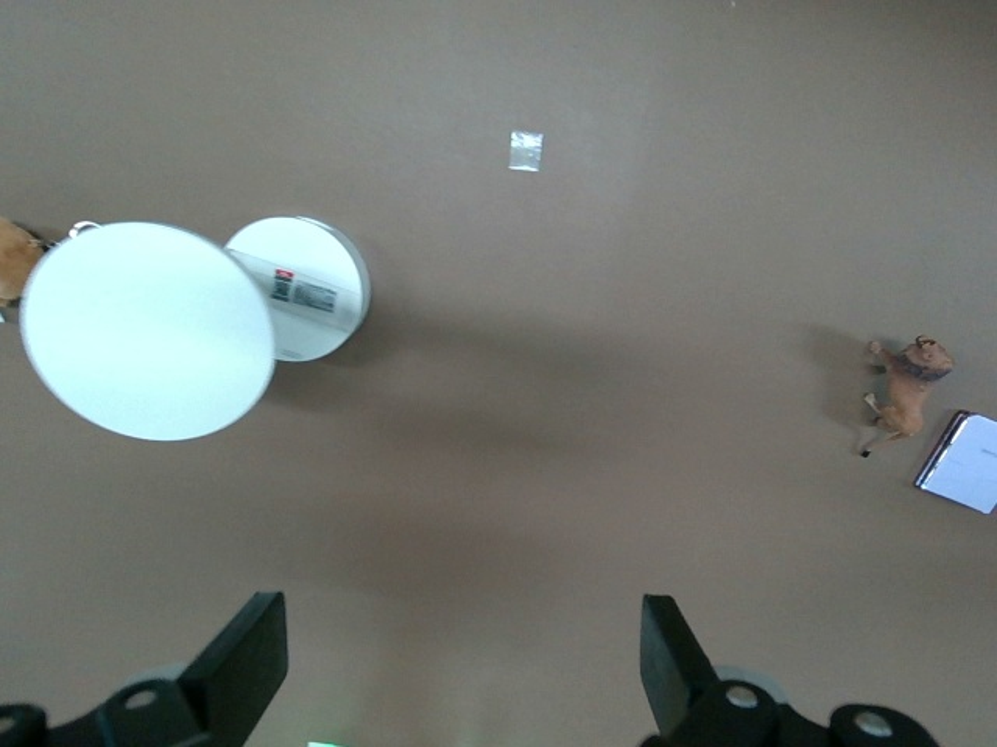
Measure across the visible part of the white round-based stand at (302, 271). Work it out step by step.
Real size ≈ 11.1 cm
Endpoints: (278, 218), (337, 347)
Apparent size = sqrt((337 - 278)^2 + (347 - 218)^2) = 142 px
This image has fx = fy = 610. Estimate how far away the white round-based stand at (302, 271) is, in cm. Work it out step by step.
Depth = focal length * real size / apparent size = 610 * 11.1 / 142 = 47.7 cm
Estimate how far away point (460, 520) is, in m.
0.584
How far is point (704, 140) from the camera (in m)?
0.496
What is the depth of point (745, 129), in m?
0.494
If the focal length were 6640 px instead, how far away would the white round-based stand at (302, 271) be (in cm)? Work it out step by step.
Depth = focal length * real size / apparent size = 6640 * 11.1 / 142 = 519.0 cm
